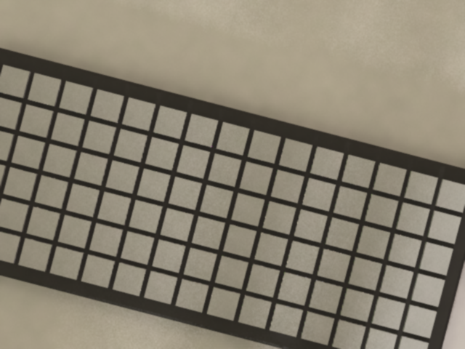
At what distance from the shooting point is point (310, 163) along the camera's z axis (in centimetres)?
59.7

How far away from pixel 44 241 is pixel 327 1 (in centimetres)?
22.1

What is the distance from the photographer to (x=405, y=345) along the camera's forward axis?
1.948 ft

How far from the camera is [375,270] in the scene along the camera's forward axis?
1.948 ft

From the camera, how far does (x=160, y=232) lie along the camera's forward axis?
597 millimetres

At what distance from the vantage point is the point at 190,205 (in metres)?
0.594

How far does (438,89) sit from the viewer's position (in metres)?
0.611

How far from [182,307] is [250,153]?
98 millimetres

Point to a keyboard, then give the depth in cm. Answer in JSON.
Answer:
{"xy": [222, 214], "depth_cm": 59.4}

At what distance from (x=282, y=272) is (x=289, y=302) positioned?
0.018 m

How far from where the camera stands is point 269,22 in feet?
2.004

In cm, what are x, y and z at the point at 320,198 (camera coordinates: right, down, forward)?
(5.2, 1.4, 59.4)

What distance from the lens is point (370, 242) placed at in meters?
0.594

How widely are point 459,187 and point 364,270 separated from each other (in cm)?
7.4

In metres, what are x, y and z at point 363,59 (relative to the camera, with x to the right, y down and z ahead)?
(0.079, -0.069, 0.611)
